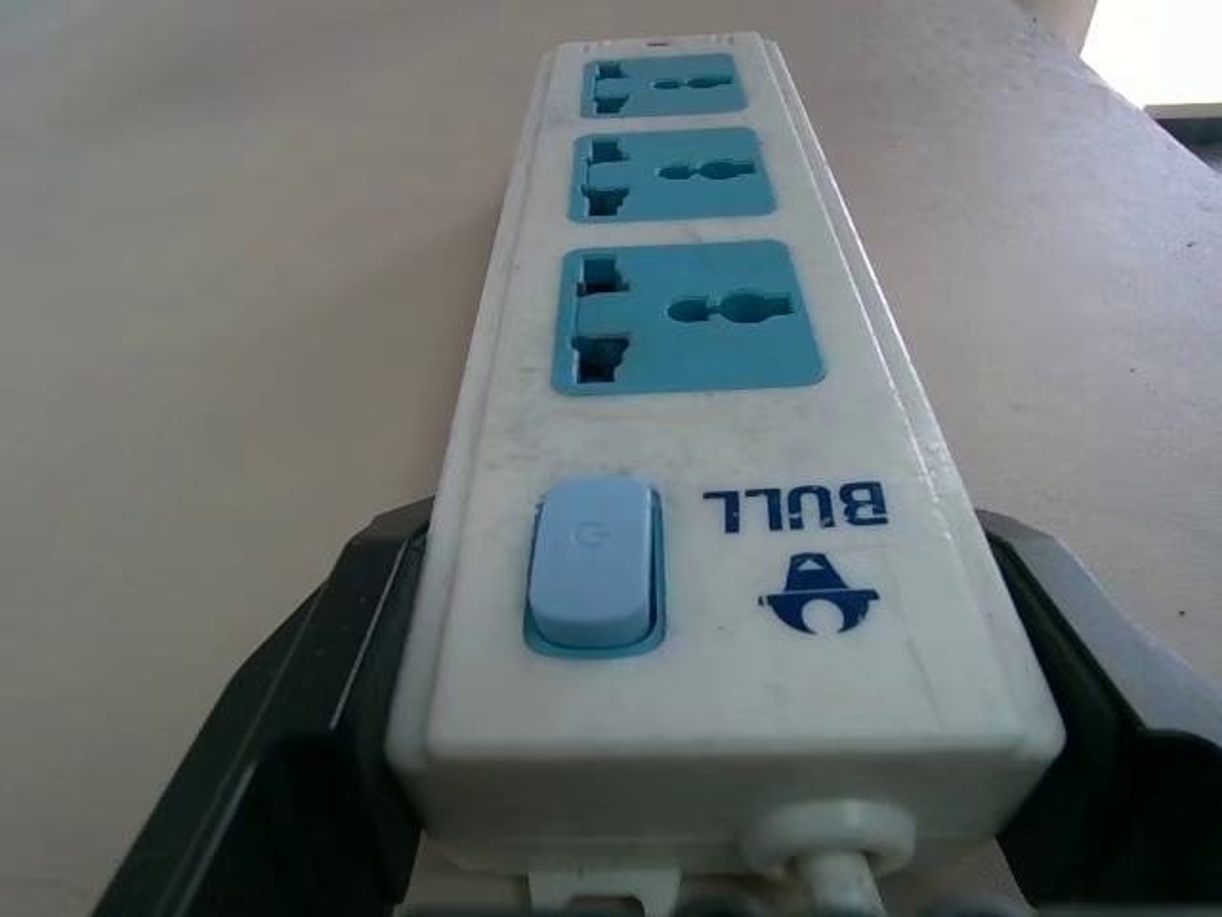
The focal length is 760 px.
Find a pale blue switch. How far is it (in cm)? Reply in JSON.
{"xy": [592, 564], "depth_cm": 6.7}
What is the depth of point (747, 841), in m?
0.067
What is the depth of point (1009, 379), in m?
0.129
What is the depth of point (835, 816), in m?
0.062
